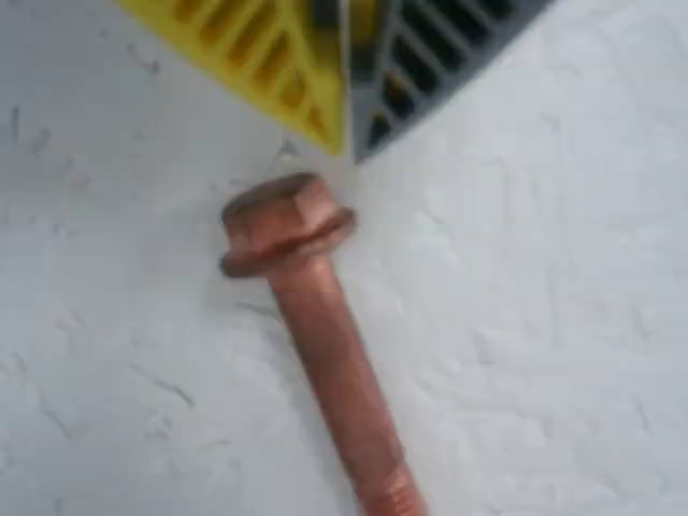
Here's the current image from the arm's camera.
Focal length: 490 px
> What's the spatial distance between the surface at 115,396 and the surface at 212,400 in millimetres? A rough figure will do. Answer in a sentence.
My estimate is 28 mm.
> Next, the distance between the surface at 234,443 and the surface at 138,381. In millimetres, please. A rough figure will do. Tell me briefly.
Best guess: 34 mm.
> Would you say the surface at 300,378 sits under 90 mm away from the camera? Write 1 for yes and 0 for no.
0
> Along the viewing direction, how far away is the surface at 115,396 in millimetres? A rough figure will do. Tell me briefly.
144 mm or so.
> Let me know the depth of the surface at 557,243. In millimetres, please. A rough figure will do. Tell me briefly.
142 mm, roughly.
> Camera distance of the surface at 212,400 in millimetres? A rough figure will do. Tell me briefly.
Looks like 143 mm.
> camera to the surface at 200,454 distance pls
In millimetres, please. A rough figure will do. Tell me briefly.
Roughly 142 mm.
